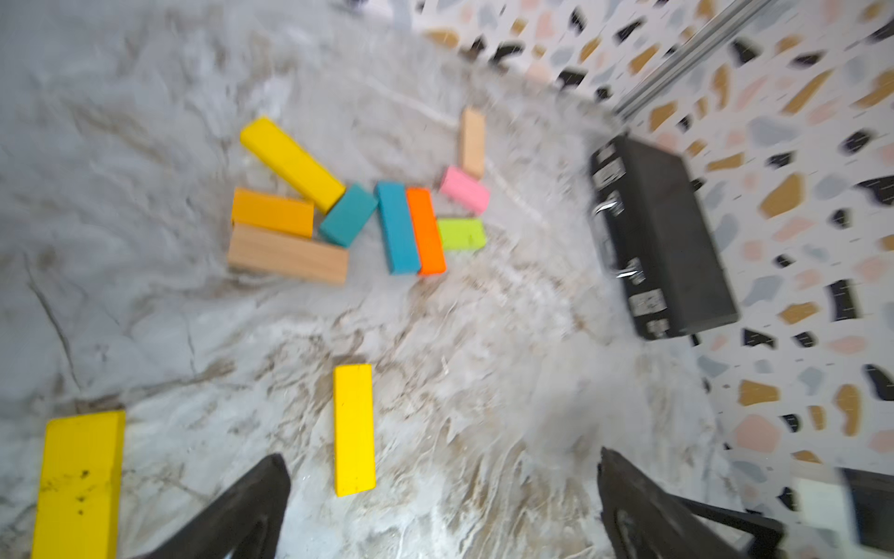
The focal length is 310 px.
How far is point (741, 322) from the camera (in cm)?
53.4
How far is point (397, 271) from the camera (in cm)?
31.7
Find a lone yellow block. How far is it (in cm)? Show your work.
Pixel: (355, 430)
Edge pixels: (334, 431), (374, 429)
Apparent size = √((374 - 334)² + (431 - 429)²) = 40 px
Real size ≈ 3.1 cm
Depth = focal length × real size / apparent size = 310 × 3.1 / 40 = 24.0 cm
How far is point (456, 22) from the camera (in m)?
0.45
